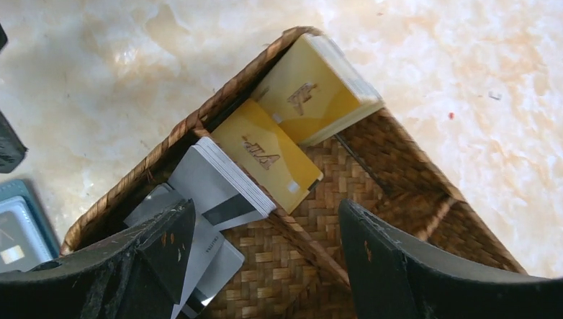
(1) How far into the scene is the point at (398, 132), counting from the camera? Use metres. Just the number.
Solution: 0.207
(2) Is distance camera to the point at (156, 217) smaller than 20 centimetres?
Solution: Yes
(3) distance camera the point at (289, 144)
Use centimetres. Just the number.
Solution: 25.4
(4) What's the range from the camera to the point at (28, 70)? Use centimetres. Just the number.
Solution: 21.0
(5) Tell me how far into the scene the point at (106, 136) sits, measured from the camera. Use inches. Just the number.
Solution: 8.7
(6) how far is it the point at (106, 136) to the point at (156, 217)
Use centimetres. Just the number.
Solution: 13.8
